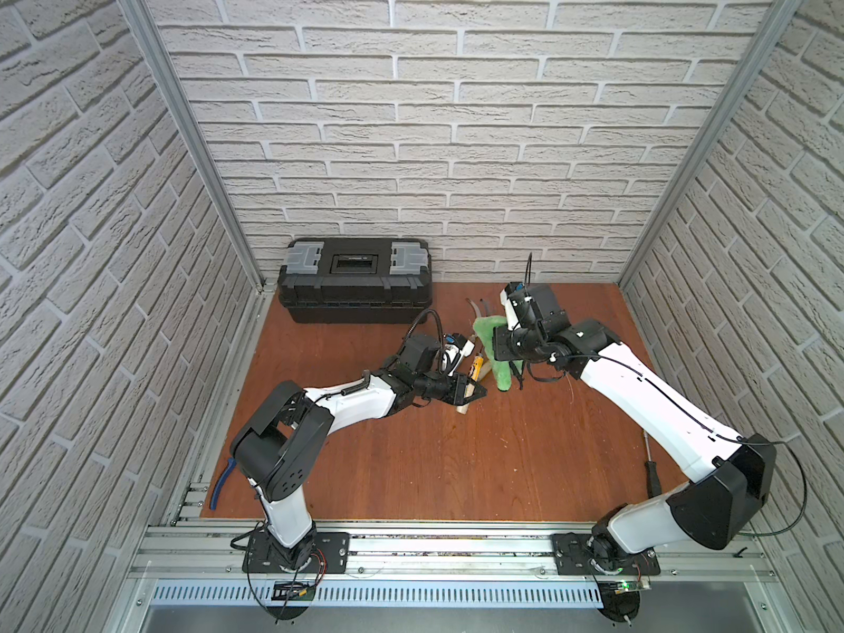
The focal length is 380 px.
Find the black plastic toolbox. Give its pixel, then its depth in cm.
(321, 280), 99.6 cm
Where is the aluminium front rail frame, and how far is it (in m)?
(389, 564), 0.745 m
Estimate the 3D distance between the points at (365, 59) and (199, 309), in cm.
68.9
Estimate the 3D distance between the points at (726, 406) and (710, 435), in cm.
53.5
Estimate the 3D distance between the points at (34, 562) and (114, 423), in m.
0.21
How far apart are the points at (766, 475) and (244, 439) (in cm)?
62.1
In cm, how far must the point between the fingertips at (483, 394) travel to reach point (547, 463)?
22.6
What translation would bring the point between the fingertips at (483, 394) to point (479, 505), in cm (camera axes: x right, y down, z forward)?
-1.4, 23.4, -2.2
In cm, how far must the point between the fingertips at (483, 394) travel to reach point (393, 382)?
24.9
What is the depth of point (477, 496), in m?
0.83
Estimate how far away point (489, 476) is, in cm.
85.7
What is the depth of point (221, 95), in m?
0.84
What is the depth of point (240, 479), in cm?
84.7
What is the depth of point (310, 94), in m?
0.84
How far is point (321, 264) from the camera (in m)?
1.03
